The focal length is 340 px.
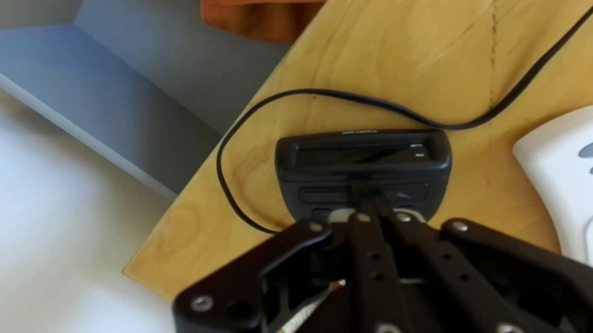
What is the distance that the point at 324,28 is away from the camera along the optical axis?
188mm

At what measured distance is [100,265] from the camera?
33.3cm

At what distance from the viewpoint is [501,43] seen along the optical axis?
18.3 centimetres

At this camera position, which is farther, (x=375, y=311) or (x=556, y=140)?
(x=556, y=140)

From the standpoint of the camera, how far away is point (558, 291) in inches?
3.71

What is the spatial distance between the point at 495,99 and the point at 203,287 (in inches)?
7.43

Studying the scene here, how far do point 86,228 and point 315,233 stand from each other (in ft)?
1.066

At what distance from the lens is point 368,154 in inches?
7.76

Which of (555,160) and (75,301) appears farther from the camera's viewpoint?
(75,301)

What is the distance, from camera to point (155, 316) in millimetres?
335

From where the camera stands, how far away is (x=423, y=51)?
0.189 meters

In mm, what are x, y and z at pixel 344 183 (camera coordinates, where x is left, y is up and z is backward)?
(-26, -9, -189)

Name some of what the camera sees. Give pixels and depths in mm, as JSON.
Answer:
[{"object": "desk", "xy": [407, 55], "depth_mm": 190}, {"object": "buttons", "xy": [324, 195], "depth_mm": 193}, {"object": "dark display", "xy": [361, 155], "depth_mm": 197}]

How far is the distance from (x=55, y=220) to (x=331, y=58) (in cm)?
31.3

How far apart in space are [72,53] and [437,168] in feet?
1.324

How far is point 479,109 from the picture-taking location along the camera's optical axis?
20.0 cm

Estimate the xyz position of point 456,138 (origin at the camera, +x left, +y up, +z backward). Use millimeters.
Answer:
(-97, 18, -209)

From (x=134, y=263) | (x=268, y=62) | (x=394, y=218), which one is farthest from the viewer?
(x=268, y=62)
